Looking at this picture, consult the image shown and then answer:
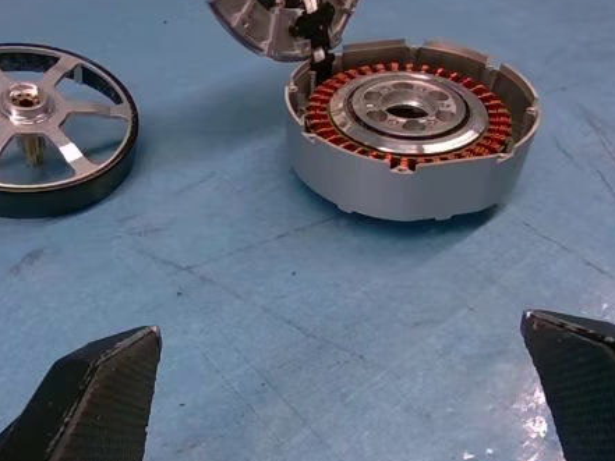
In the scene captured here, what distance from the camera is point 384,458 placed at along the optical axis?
13.1cm

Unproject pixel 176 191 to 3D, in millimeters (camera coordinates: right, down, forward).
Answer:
(-49, -14, 205)

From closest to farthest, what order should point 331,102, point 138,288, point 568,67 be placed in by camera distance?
point 138,288
point 331,102
point 568,67

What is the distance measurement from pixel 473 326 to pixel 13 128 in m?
0.17

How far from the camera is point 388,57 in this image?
0.765 feet

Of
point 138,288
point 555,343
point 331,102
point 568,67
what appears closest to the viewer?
point 555,343

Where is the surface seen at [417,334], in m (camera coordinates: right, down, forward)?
(0.032, 0.031, 0.158)

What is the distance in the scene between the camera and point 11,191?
0.609 feet

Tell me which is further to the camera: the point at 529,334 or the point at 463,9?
the point at 463,9

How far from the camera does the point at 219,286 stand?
0.17 meters

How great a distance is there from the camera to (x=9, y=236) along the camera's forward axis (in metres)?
0.18

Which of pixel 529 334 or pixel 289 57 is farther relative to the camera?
pixel 289 57

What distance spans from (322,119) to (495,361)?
106 millimetres

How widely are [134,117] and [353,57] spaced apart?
9.2 cm

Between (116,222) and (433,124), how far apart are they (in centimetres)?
11.7

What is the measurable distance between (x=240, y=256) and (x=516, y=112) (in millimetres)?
119

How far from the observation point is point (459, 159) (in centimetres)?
17.6

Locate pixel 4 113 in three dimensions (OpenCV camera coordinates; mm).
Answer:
(-112, -43, 200)

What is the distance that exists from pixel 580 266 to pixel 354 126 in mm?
90

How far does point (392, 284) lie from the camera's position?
0.563ft

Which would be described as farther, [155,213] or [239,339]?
[155,213]

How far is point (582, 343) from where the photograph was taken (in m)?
0.09

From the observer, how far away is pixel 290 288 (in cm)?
16.8
